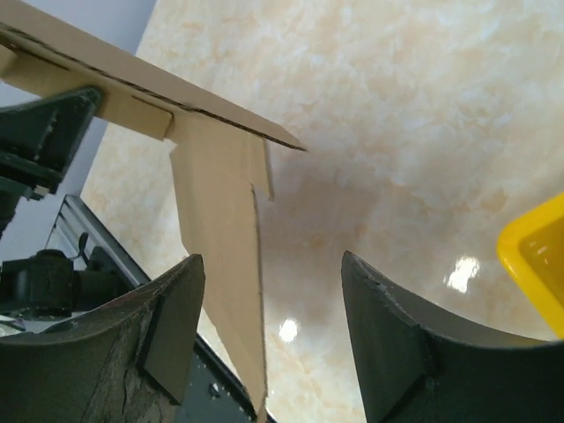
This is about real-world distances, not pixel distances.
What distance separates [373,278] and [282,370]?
0.275m

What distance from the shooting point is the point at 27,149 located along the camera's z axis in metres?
0.277

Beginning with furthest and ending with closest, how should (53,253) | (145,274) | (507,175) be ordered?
(145,274), (53,253), (507,175)

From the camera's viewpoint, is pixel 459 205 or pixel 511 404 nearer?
pixel 511 404

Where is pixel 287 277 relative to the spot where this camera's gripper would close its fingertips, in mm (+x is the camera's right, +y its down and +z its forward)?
(10, 46, 216)

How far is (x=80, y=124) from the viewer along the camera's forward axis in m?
0.291

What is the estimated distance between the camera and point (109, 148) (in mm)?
660

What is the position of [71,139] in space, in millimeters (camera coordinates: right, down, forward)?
(-178, -63, 290)

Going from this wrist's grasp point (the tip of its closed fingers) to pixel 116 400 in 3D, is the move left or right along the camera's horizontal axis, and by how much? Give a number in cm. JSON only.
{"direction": "left", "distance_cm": 2.9}

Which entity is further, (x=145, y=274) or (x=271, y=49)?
(x=145, y=274)

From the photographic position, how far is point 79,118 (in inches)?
11.40

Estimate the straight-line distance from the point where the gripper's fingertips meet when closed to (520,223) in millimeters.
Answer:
153

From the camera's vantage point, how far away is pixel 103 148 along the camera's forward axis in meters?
0.676

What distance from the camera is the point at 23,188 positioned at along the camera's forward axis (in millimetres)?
270

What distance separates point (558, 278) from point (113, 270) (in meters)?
0.565

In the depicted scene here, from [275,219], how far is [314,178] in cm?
6.4

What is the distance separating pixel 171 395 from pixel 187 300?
0.030 metres

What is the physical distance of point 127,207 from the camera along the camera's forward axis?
1.913 ft

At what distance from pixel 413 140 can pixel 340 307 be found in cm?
16.7

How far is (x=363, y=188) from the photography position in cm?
33.1

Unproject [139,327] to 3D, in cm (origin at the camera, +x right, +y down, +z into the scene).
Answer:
(-3.3, 2.6, 7.9)

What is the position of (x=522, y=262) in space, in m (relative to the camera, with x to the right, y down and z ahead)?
(0.138, 0.027, 0.196)

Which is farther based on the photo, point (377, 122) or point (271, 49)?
point (271, 49)

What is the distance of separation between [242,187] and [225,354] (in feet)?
0.858

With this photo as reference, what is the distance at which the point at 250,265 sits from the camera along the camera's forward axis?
0.204 metres

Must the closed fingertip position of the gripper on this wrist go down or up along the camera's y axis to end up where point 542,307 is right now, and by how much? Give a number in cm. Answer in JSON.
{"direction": "down", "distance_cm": 3.1}

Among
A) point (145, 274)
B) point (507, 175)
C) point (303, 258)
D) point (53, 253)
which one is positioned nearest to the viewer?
point (507, 175)
